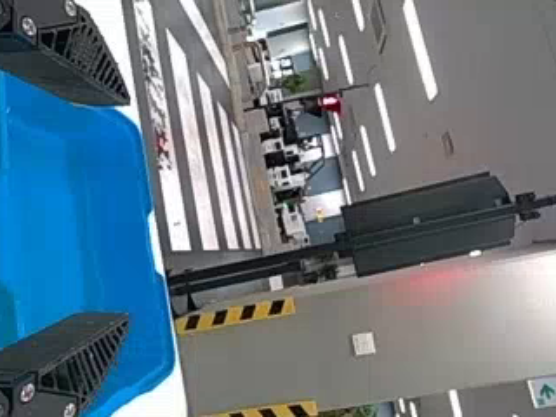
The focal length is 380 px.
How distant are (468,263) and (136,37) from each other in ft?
9.255

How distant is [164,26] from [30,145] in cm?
366.1

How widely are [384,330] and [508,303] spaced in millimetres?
727

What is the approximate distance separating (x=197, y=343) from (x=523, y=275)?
2028 mm

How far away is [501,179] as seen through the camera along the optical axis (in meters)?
3.356

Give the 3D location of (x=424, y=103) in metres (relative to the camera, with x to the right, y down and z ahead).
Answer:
(1.808, -1.300, 4.694)

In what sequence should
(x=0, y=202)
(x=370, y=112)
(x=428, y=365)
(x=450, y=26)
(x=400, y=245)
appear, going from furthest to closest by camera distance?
1. (x=370, y=112)
2. (x=450, y=26)
3. (x=428, y=365)
4. (x=400, y=245)
5. (x=0, y=202)

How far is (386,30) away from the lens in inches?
211.67

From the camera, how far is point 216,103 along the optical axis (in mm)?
5234

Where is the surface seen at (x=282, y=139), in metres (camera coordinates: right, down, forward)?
(0.074, -1.296, 7.125)

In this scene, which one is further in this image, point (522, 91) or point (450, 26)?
point (450, 26)

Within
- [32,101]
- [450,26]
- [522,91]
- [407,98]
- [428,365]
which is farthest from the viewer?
[407,98]

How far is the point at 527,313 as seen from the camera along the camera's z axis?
87.23 inches

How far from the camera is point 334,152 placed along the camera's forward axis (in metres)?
7.241

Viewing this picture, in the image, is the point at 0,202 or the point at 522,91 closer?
the point at 0,202

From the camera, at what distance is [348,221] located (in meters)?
1.748

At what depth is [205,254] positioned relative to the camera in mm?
3370

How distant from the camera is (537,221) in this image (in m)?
2.898

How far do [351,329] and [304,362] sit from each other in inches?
14.00

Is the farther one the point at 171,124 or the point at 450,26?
the point at 450,26

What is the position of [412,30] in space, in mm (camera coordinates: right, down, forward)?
(1564, -2078, 4408)

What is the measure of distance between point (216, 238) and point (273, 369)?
5.588 ft

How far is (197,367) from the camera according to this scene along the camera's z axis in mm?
2412
